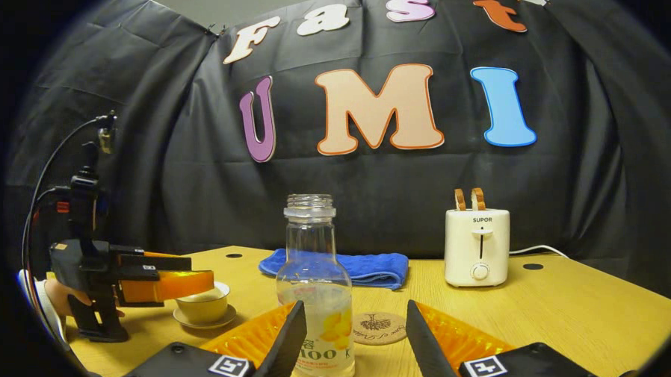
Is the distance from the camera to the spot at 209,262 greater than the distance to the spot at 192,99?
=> No
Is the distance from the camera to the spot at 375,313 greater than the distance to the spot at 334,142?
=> No
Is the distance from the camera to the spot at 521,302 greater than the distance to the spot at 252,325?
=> Yes
